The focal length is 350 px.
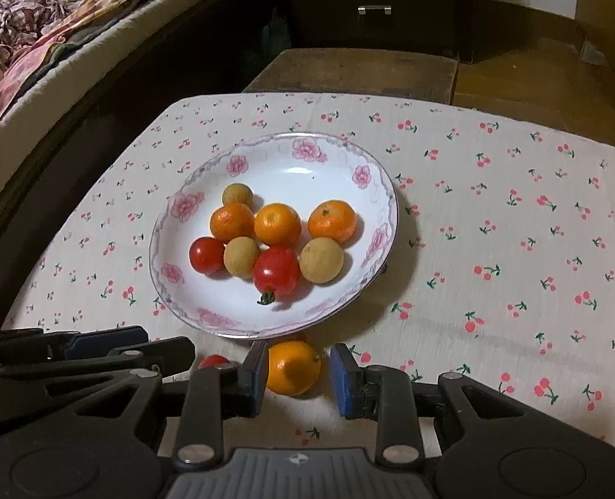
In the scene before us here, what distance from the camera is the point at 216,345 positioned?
0.757 ft

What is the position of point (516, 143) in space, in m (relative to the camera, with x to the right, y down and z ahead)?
(0.196, -0.102, 0.273)

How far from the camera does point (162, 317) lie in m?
0.252

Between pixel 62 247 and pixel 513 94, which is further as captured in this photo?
pixel 513 94

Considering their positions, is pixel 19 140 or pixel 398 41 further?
pixel 398 41

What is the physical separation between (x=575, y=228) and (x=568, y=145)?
10.0 cm

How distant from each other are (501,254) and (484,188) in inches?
2.55

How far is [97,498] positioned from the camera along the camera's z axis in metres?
0.036

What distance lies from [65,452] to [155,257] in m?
0.215

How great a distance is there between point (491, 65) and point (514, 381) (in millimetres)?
1017

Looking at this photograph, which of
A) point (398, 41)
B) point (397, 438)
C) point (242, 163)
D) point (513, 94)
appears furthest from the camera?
point (398, 41)

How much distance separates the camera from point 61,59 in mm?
344

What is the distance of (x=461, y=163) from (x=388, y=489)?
0.937 feet

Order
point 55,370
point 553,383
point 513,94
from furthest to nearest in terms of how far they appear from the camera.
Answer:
1. point 513,94
2. point 553,383
3. point 55,370

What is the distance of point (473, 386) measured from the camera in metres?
0.078

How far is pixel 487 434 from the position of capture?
56 millimetres

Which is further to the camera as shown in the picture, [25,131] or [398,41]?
[398,41]

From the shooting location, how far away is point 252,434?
0.192 meters

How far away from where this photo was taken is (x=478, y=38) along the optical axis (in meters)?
0.921

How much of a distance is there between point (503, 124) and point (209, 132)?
322 mm

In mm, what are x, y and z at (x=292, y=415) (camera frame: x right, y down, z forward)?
(-9, 101, 195)

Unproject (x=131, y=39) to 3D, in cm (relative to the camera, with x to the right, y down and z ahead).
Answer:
(-27.8, -34.4, 43.2)

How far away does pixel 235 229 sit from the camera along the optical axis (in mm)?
247
